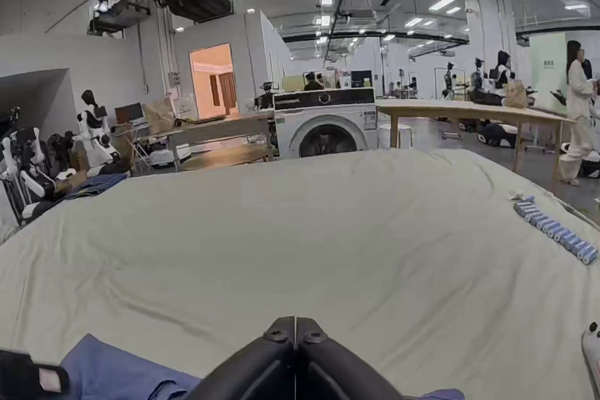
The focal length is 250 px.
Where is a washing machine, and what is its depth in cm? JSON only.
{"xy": [334, 120], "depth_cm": 137.8}
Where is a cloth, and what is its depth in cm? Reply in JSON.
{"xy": [409, 254], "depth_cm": 39.8}
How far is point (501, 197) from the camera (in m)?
0.530
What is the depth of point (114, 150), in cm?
324.6
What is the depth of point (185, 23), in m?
5.010
